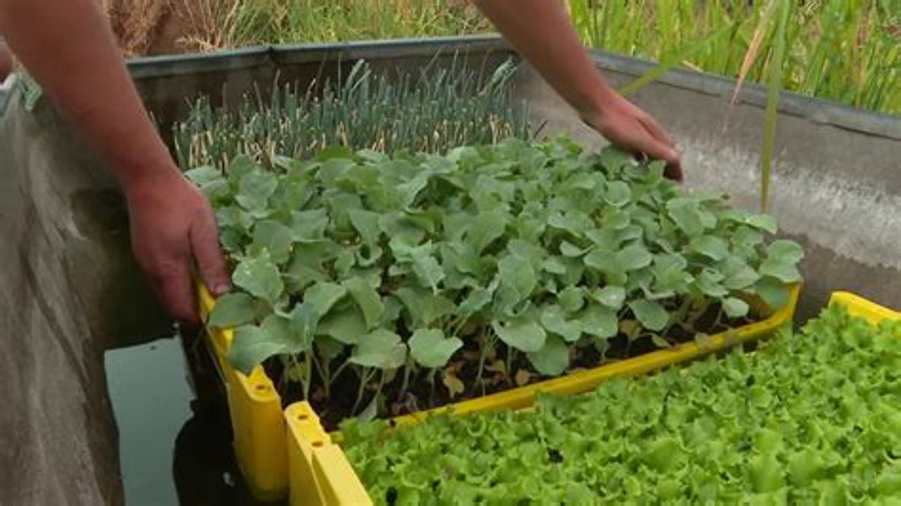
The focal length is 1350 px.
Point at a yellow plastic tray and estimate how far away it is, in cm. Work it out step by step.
Location: (278, 440)
Edge pixels: (238, 428), (791, 314)
Apparent size = sqrt((791 - 238)^2 + (428 - 314)^2) = 565 px
Actual size ≈ 54.0 cm
Distance from the camera = focal length * actual size / apparent size = 1350 * 54.0 / 565 = 129.0 cm
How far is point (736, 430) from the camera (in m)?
1.26
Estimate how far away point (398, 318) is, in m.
1.37
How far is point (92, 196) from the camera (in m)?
1.79
